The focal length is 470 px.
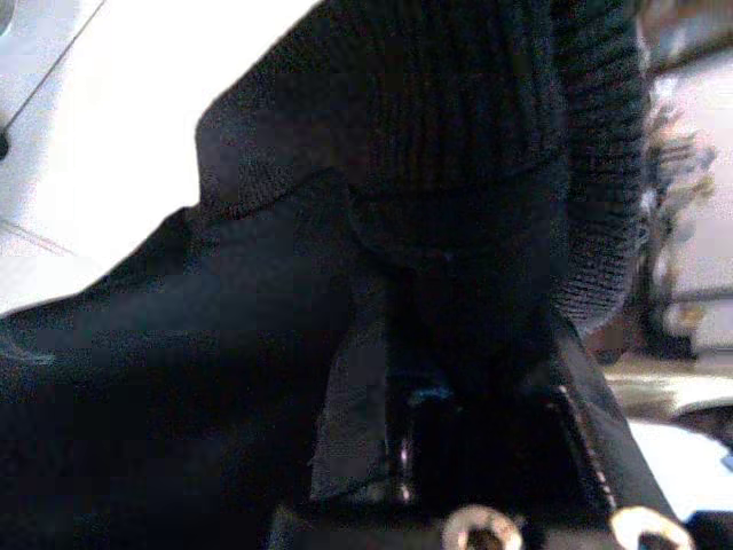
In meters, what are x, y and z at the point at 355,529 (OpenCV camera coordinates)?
(-0.001, 0.032, 0.055)

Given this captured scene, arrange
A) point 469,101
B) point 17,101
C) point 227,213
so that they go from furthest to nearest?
point 17,101 > point 227,213 > point 469,101

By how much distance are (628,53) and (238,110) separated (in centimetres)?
7.0

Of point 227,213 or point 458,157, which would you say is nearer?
point 458,157

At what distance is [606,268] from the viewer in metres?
0.083

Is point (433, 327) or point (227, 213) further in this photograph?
point (227, 213)

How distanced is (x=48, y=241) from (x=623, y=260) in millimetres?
800

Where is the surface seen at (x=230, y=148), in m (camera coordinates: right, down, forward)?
(-0.031, -0.028, 0.104)

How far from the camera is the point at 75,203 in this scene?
71.3 cm

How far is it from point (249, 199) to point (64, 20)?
886 millimetres

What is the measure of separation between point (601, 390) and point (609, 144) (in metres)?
0.035

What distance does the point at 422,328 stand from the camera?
63 millimetres

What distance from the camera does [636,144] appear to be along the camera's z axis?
0.067 meters

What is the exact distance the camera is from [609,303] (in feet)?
0.295

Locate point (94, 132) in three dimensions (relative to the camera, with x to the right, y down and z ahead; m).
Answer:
(-0.451, -0.226, 0.749)

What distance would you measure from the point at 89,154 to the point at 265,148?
2.596ft

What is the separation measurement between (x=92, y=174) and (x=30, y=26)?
245 millimetres

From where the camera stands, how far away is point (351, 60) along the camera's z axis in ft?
0.206

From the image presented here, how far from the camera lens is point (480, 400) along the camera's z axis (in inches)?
2.43

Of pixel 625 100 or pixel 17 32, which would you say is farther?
pixel 17 32

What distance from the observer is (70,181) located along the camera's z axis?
28.12 inches

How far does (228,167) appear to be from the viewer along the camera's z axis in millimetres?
109

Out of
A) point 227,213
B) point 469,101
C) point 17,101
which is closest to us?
point 469,101
